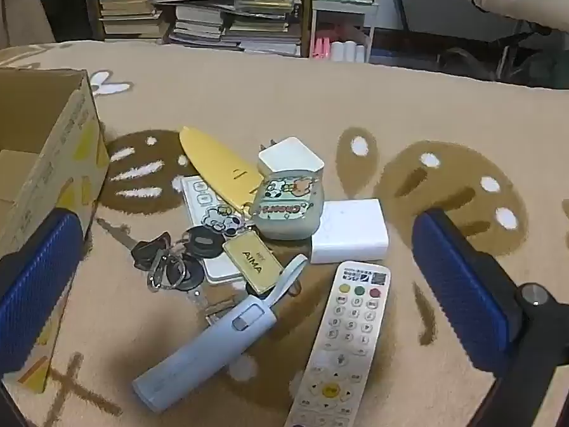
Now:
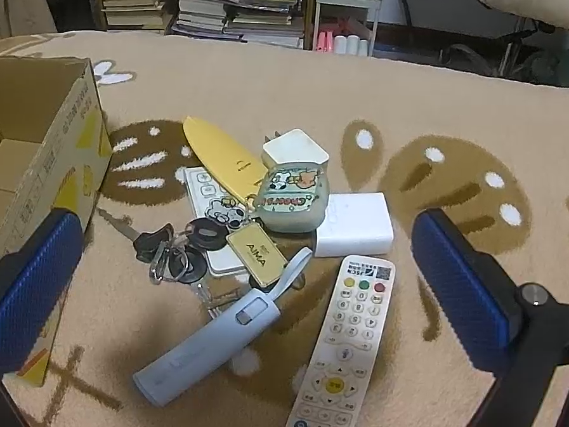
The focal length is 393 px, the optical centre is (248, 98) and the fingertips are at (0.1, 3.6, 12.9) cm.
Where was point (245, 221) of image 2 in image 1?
[241, 229]
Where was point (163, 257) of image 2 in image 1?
[160, 265]
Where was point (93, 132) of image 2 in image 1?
[90, 143]
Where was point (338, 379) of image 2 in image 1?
[334, 384]
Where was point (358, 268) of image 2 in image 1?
[353, 274]
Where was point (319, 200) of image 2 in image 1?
[314, 207]
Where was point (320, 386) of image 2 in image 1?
[316, 391]
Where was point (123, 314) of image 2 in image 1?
[121, 322]
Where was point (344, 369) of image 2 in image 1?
[340, 374]
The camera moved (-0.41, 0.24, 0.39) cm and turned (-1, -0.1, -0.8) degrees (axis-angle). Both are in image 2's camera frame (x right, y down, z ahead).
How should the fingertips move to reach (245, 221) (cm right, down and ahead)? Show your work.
Same point in image 1: (241, 229)
Lens distortion: small
Without the rotation = (241, 229) rotated by (1, 0.1, 0.8) degrees = (240, 221)
Shift in x = 240 - 245 = -5 px, too small to triangulate
Depth by eye ≈ 31.0 cm
Right of the camera ≈ -0.2 cm
Down from the camera ≈ 10.1 cm
From the fingertips = (right, down, depth) - fingertips = (-0.2, 10.1, 31.0) - (0.1, 3.6, 12.9) = (-0.3, 6.5, 18.1) cm
Between the fingers? no
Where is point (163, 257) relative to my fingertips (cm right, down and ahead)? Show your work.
Same point in image 1: (160, 265)
Lens distortion: too large to triangulate
Depth by eye ≈ 28.5 cm
Right of the camera ≈ -6.7 cm
Down from the camera ≈ 12.5 cm
From the fingertips = (right, down, depth) - fingertips = (-6.7, 12.5, 28.5) - (0.1, 3.6, 12.9) = (-6.8, 8.9, 15.6) cm
Between the fingers? no
